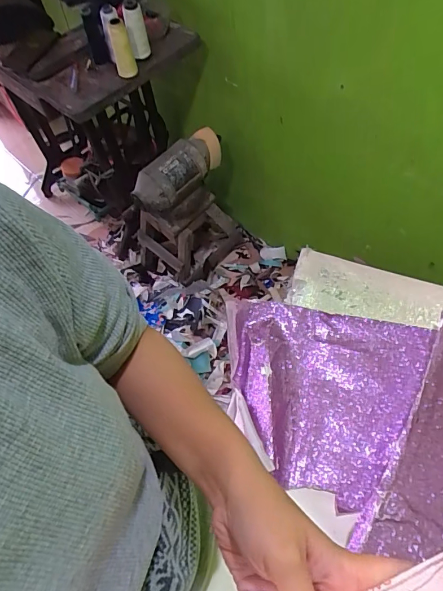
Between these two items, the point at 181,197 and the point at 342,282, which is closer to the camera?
the point at 342,282

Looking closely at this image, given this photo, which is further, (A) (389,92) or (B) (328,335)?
(A) (389,92)

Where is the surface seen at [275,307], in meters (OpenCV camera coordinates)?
(0.079, 0.017, 0.597)

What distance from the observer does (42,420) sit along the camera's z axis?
0.226 meters

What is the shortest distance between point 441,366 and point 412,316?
106mm

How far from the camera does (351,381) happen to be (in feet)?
1.823

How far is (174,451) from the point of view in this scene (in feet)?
1.055

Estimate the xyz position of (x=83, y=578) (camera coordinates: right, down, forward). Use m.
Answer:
(-0.082, 0.168, 0.243)

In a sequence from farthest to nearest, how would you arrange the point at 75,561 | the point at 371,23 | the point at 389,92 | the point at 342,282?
the point at 389,92 → the point at 371,23 → the point at 342,282 → the point at 75,561

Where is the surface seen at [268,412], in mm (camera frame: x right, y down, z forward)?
(61, 150, 526)

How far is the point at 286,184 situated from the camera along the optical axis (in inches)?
56.46

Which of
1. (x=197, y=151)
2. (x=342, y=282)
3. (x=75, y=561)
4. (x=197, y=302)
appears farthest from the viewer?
(x=197, y=302)

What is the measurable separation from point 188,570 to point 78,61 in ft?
3.588

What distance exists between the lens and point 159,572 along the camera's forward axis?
349 mm

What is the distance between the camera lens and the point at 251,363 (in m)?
0.567

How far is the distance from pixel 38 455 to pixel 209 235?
146.6cm

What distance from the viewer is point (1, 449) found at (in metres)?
0.207

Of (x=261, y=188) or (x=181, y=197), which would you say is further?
(x=261, y=188)

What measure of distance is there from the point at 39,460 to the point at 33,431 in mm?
17

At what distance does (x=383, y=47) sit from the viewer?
795 mm

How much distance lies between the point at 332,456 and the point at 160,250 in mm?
1036

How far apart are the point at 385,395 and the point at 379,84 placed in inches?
29.00

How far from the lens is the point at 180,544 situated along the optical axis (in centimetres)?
38.9
